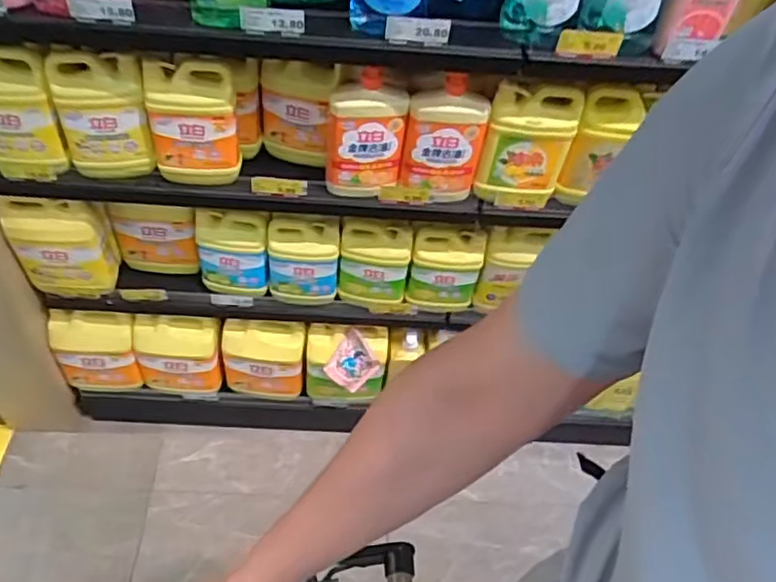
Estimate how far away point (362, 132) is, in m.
1.03
